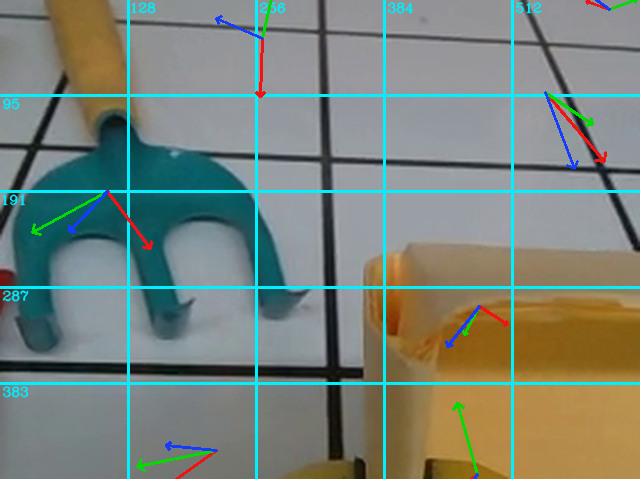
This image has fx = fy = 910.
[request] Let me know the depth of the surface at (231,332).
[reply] 248 millimeters
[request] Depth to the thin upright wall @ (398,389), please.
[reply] 73 millimeters
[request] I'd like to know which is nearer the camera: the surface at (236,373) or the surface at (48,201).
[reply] the surface at (236,373)
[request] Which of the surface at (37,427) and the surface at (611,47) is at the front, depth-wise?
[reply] the surface at (37,427)
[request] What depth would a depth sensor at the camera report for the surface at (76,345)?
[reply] 242 millimeters
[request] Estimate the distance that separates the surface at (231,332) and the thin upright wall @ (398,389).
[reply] 178 millimeters
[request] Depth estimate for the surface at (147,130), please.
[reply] 325 millimeters
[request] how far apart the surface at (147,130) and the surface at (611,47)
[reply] 215 millimeters
